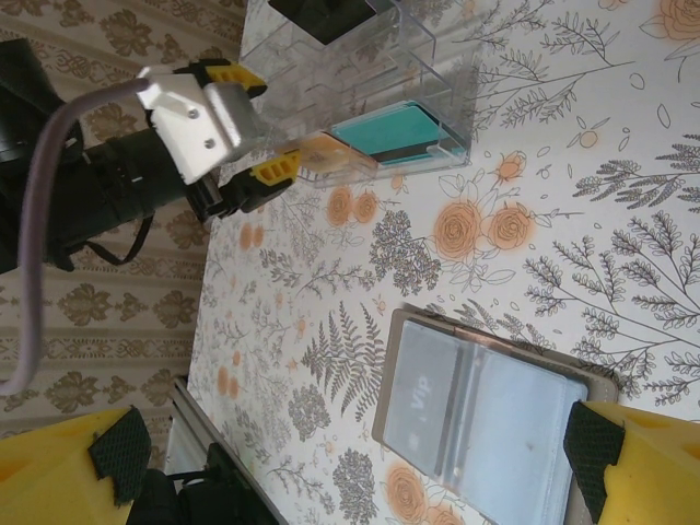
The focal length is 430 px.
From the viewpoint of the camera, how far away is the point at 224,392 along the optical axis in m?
0.58

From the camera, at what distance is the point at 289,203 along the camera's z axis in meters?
0.49

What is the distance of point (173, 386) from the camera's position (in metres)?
0.75

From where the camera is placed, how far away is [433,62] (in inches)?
12.95

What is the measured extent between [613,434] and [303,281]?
385 mm

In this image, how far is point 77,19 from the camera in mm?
609

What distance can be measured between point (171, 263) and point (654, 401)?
702 mm

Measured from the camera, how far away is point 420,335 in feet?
0.98

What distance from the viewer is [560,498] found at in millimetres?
214

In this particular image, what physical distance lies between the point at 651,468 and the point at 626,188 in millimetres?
184

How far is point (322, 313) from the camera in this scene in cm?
41.7

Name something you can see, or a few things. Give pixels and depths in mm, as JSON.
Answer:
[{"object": "grey card marked VIP", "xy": [421, 399], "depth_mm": 294}, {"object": "card holder", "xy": [492, 421], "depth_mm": 249}]

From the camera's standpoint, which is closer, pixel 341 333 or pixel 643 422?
pixel 643 422

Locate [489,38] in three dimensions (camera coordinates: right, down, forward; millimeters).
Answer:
(94, -154, 292)

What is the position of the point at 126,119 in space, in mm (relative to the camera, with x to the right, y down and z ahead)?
(-355, -223, 662)

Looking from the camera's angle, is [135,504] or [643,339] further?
[135,504]

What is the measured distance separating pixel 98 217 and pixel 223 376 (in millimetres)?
359
